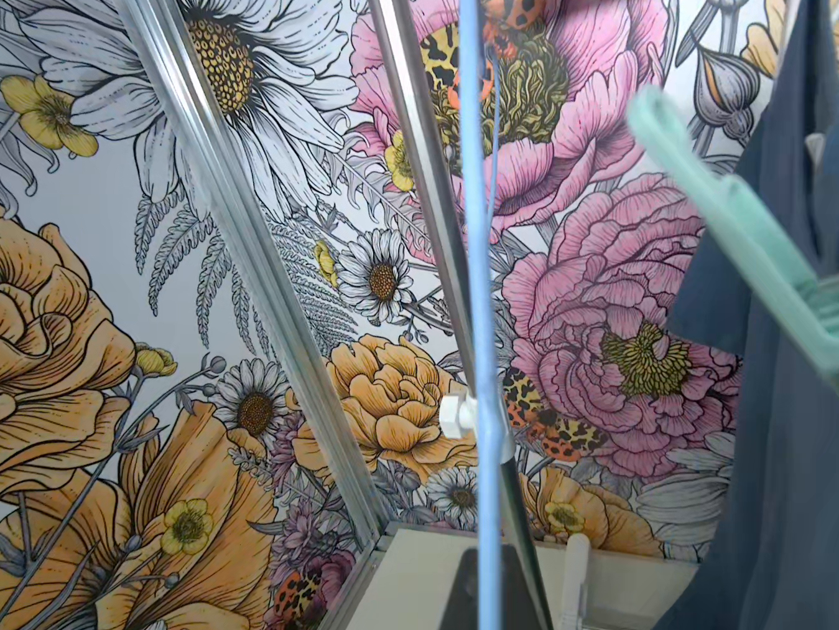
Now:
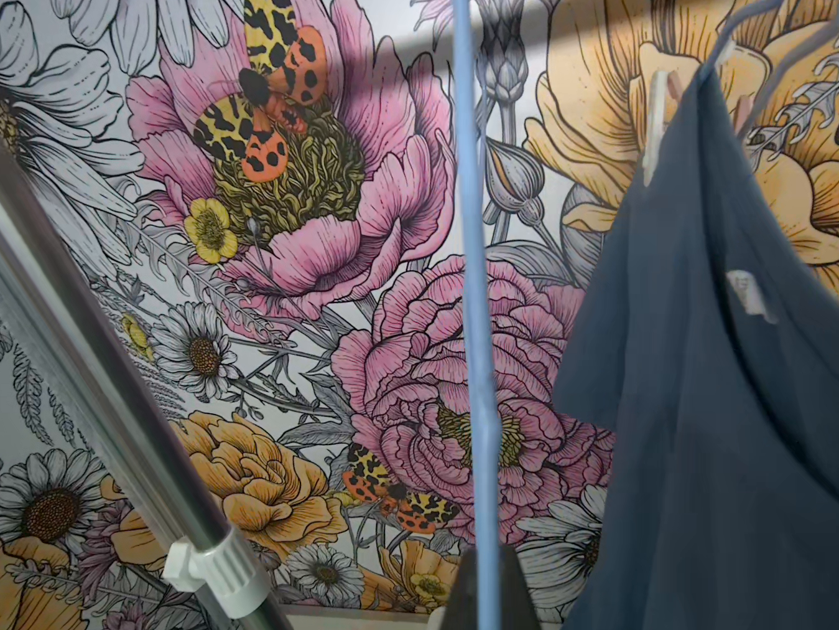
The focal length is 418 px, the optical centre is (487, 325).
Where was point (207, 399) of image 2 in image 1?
[379, 322]
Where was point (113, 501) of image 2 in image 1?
[293, 411]
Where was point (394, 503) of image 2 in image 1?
[542, 429]
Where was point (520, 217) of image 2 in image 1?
[725, 130]
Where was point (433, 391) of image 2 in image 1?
[601, 315]
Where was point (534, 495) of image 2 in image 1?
[691, 425]
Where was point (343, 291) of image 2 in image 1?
[526, 214]
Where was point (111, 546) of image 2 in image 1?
[291, 449]
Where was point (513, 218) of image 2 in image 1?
[717, 131]
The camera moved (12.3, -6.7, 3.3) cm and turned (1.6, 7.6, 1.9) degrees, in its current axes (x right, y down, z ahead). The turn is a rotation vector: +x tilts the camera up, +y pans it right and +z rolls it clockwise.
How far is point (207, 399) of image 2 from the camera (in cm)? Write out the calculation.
Match in image 1: (379, 322)
Lens distortion: small
Without the rotation = (379, 322) rotated by (-1.6, -7.6, -1.9) degrees = (317, 339)
Shift in x = 317 − 207 = 110 px
Pixels from centre = 317 − 487 = -170 px
Depth = (focal length × move right − pixels from centre × move ahead) ÷ shift = (418 × 12.3 − (-170) × 3.3) ÷ 110 = (5141.4 − (-561)) ÷ 110 = 5702.4 ÷ 110 = 51.8 cm
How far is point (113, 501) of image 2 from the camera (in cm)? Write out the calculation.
Match in image 1: (293, 411)
Lens distortion: small, but non-square pixels can throw off triangulation
Depth ≈ 54.8 cm
